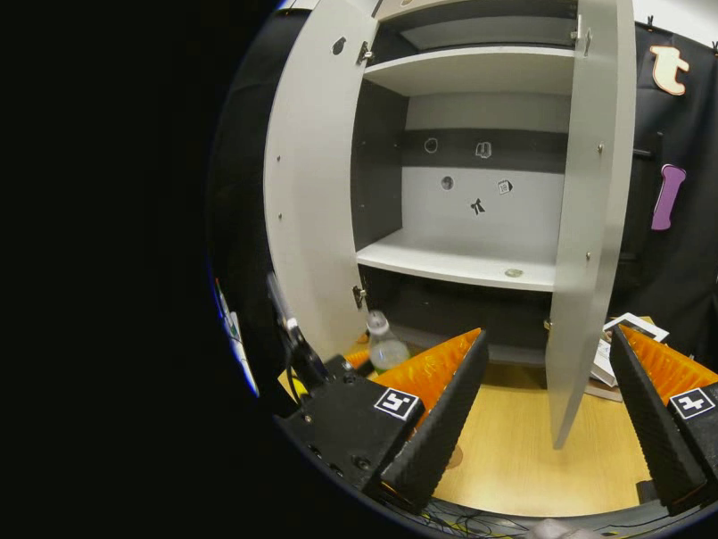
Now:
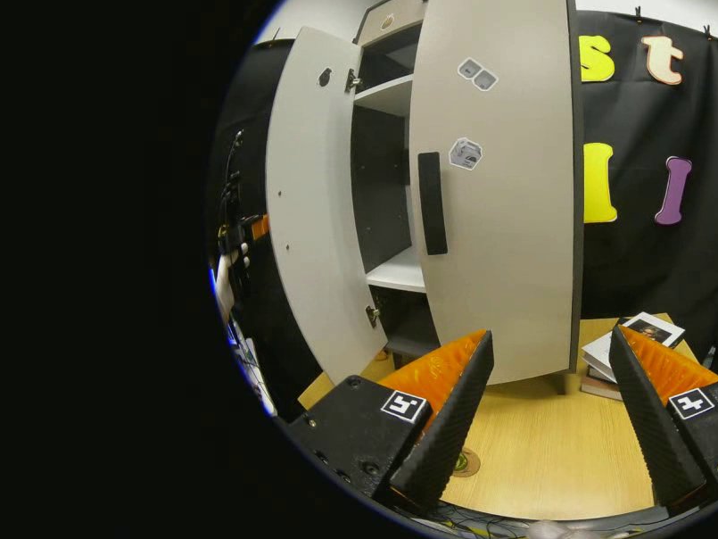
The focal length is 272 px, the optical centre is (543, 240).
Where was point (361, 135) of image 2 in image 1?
[366, 110]
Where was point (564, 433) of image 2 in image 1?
[546, 428]
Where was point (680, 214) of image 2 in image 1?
[669, 222]
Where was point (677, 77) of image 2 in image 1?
[681, 88]
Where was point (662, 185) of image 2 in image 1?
[655, 191]
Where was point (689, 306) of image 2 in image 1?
[672, 311]
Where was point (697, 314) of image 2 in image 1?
[680, 320]
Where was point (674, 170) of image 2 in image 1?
[669, 178]
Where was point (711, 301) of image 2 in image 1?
[694, 308]
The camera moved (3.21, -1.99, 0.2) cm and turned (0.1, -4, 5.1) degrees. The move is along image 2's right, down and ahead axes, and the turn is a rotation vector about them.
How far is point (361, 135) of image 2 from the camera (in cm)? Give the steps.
In image 1: (366, 110)
Lens distortion: too large to triangulate
Depth by eye ≈ 48.7 cm
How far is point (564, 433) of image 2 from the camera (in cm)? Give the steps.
In image 1: (546, 428)
Lens distortion: too large to triangulate
Depth by eye ≈ 42.5 cm
